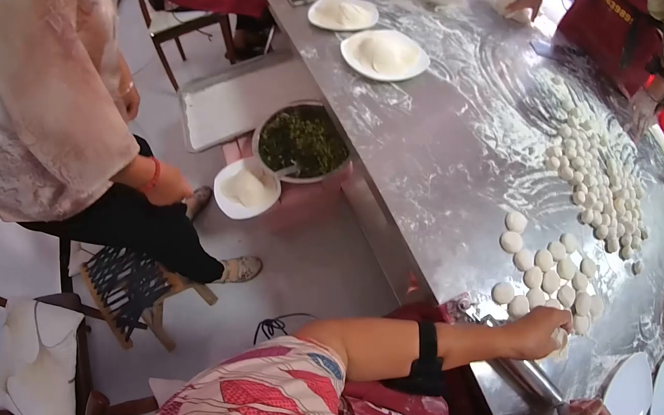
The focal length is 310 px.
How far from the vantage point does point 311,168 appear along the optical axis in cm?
81.3

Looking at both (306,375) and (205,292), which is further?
(205,292)

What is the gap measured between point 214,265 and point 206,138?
395 millimetres

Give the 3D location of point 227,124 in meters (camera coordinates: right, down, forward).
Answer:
(-0.326, -0.254, 0.890)

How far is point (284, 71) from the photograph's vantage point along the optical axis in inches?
39.47

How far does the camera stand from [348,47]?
1.964 ft

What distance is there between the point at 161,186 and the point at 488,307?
53.2 centimetres

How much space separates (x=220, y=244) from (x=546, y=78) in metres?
1.165

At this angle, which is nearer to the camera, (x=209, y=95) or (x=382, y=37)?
(x=382, y=37)

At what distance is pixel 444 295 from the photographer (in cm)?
40.7

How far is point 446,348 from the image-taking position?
0.304m

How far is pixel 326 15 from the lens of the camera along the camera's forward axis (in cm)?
64.4

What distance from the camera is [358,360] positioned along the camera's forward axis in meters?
0.306

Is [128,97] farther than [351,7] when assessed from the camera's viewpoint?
No

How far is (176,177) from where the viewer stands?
1.495ft

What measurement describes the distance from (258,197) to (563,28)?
1155 mm

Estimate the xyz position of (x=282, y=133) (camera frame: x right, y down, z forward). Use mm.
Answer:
(-142, -210, 849)

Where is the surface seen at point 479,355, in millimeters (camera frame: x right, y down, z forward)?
(169, 174, 296)

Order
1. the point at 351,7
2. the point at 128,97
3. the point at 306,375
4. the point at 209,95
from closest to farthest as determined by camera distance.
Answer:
the point at 306,375, the point at 128,97, the point at 351,7, the point at 209,95

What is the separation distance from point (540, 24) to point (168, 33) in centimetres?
144.1

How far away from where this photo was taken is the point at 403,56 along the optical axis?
58.7cm

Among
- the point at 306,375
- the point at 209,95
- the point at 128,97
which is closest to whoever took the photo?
the point at 306,375

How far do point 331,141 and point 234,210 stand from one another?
1.027ft
